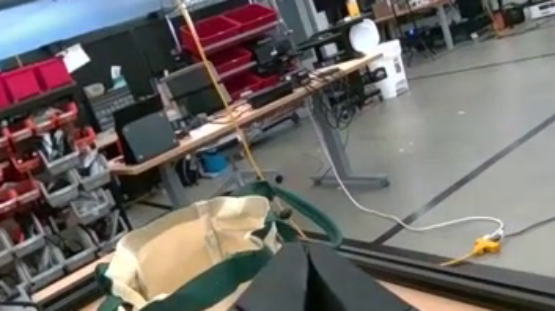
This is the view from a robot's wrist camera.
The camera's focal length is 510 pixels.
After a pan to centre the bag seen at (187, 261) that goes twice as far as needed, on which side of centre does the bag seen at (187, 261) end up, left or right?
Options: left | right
right

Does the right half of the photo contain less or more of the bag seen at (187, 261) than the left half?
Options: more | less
less

